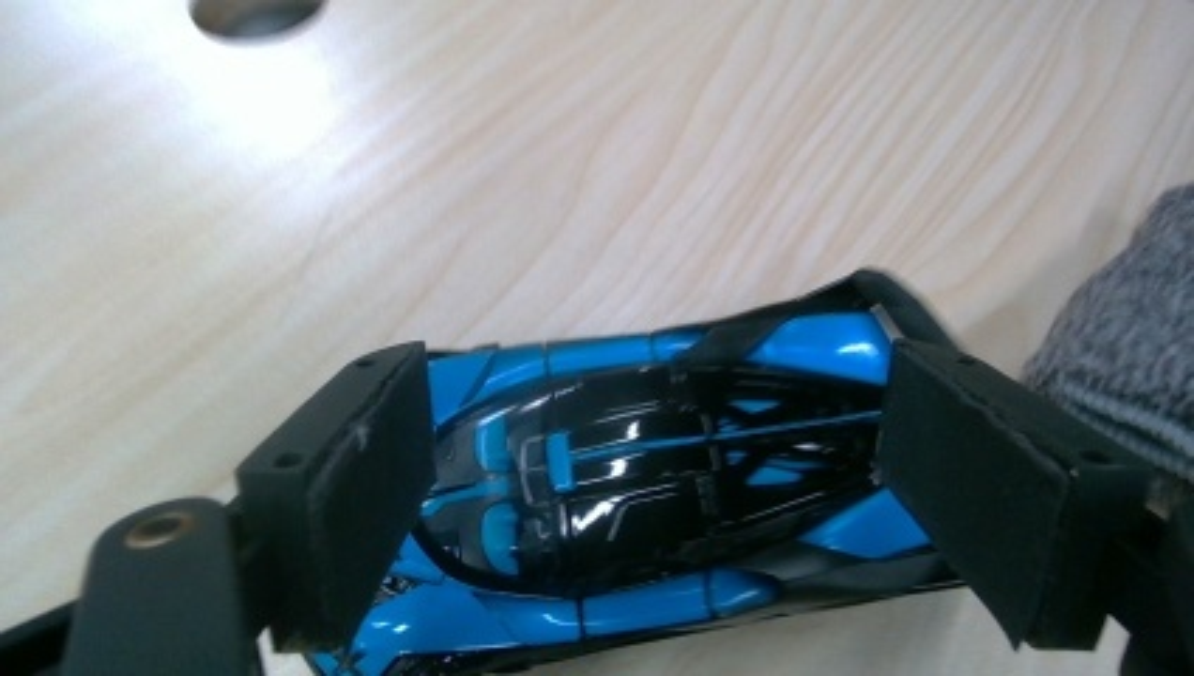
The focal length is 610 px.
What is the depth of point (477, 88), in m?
0.21
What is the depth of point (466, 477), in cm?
12.4
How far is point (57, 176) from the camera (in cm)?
18.8
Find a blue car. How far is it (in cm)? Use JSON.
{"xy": [657, 505], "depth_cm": 11.4}
